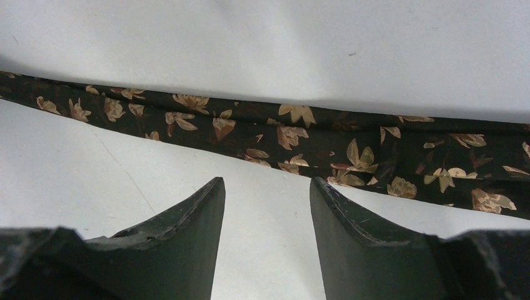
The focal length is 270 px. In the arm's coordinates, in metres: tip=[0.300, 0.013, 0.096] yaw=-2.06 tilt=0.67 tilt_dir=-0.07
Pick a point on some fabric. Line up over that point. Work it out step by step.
Fabric: at (439, 160)
Where the gripper would land: (295, 148)
Gap right in the image: about 0.103 m
Gap up in the image: about -0.003 m
Image right, in the arm's axes = (cos(yaw), sin(yaw)) = (cos(-2.06), sin(-2.06)) = (-0.470, -0.883)
Image up, in the arm's axes = (-sin(yaw), cos(yaw)) = (0.883, -0.470)
Move = gap right * image right + gap up * image up = 0.103 * (-0.470, -0.883) + (-0.003) * (0.883, -0.470) = (-0.051, -0.090) m
New position = tip + move = (0.300, 0.013) + (-0.051, -0.090) = (0.249, -0.077) m
Length of the move = sqrt((-0.051)^2 + (-0.090)^2) = 0.103 m
Lined up before moving (within 0.02 m)? 0.103 >= 0.02, so no
